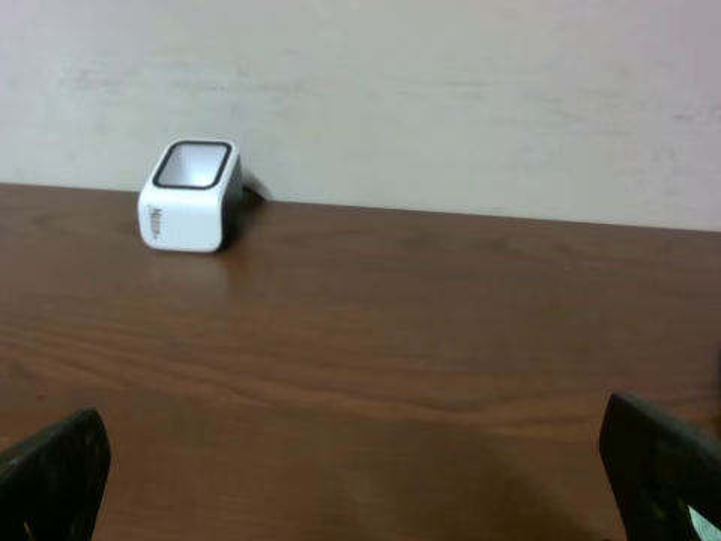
Tell me if the spot at (x=26, y=151) is farther away than the spot at (x=416, y=242). Answer yes or no.
yes
Nearer to camera: the spot at (x=431, y=151), or the spot at (x=162, y=325)?
spot at (x=162, y=325)
Calculate the distance from the wall at (x=469, y=75) to the spot at (x=431, y=151). Use inches. Leave out the unit.
3.4
Tell me the distance from the viewpoint to the spot at (x=287, y=226). Use inches. Leave out the unit.
21.8
Tell me the distance from the viewpoint to the wall at (x=469, y=75). Use inches. Leave out the unit.
19.9
